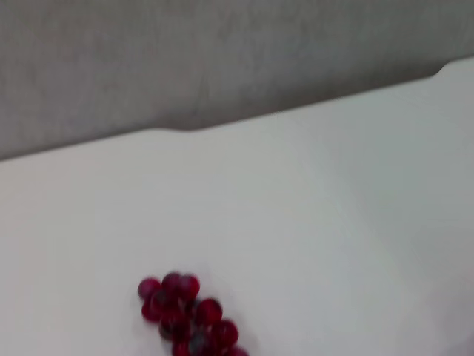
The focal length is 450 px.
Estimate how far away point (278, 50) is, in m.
0.477
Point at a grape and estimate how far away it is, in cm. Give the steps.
Location: (186, 311)
Edge pixels: (166, 340), (217, 300)
Span in the image = √((217 − 166)² + (340 − 300)²) = 65 px
Physical span ≈ 4.2 cm
Depth = focal length × physical span ÷ span in the image = 450 × 4.2 ÷ 65 = 29.1 cm
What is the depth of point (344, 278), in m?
0.338
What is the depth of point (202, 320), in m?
0.299
